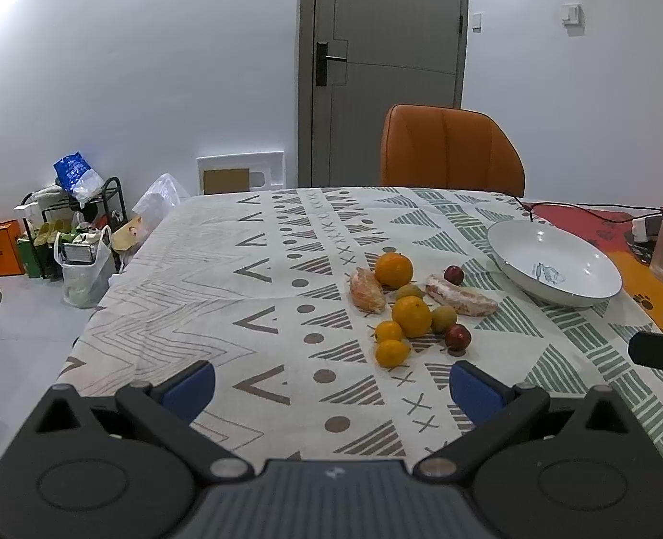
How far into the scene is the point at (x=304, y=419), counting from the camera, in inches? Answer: approx. 9.5in
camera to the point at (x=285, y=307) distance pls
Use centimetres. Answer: approx. 35.9cm
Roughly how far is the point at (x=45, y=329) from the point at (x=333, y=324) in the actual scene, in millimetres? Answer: approx. 1708mm
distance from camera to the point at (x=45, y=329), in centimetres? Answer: approx. 130.2cm
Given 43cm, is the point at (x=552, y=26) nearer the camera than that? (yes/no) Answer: no
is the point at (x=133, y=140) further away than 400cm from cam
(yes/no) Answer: no
